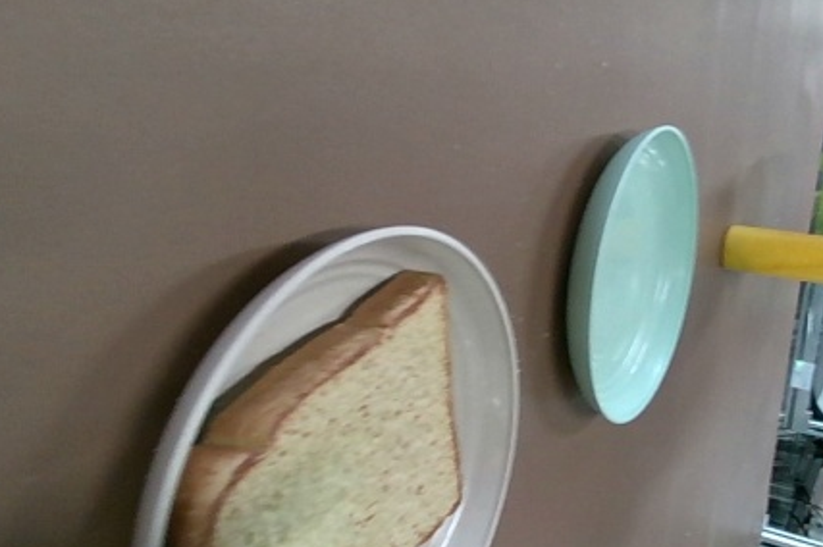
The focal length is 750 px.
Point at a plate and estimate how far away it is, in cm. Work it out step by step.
Position in the image: (635, 255)
Endpoints: (603, 414), (660, 127)
Size in the image = √((660 − 603)² + (414 − 127)²) = 293 px
Physical size ≈ 19.1 cm
Depth = focal length × physical size ÷ size in the image = 750 × 19.1 ÷ 293 = 48.9 cm
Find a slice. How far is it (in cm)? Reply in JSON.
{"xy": [320, 476], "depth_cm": 24.6}
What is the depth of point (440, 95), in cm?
30.5
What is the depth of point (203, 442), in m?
0.215
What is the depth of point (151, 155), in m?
0.198
